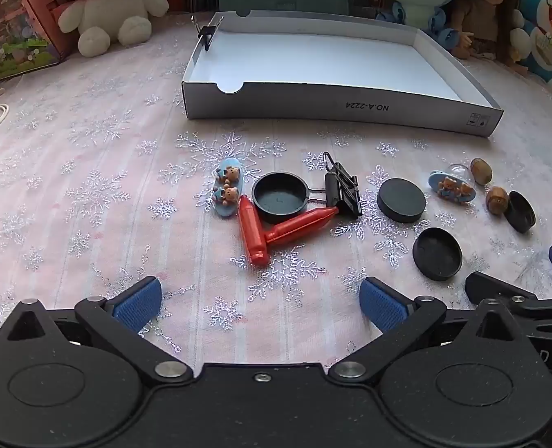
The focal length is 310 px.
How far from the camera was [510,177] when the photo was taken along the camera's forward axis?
0.22m

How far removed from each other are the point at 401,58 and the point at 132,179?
35.8 centimetres

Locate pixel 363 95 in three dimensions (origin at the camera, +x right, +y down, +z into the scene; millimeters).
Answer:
(70, -100, 219)

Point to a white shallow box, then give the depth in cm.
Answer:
(346,107), 22.8 cm

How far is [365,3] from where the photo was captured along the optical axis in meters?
0.46

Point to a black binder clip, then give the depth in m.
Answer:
(342, 191), 0.180 m

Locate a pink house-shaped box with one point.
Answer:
[15, 19]

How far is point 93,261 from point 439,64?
1.402 feet

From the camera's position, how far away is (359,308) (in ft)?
0.49

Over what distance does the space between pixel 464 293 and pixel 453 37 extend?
0.43 m

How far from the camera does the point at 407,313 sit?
9.6cm

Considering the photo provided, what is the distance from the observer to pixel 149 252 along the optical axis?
16.2 centimetres

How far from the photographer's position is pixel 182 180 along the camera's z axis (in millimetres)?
195

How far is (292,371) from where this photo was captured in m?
0.06

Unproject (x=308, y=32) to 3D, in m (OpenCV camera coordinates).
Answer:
(0.048, -0.265, 0.364)

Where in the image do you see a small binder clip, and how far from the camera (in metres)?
(207, 34), 0.280 metres

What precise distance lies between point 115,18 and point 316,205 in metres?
0.41

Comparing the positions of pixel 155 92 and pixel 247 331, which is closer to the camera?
pixel 247 331

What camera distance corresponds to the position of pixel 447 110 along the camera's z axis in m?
0.23

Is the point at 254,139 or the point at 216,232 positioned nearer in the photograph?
the point at 216,232

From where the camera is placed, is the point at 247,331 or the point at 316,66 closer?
the point at 247,331
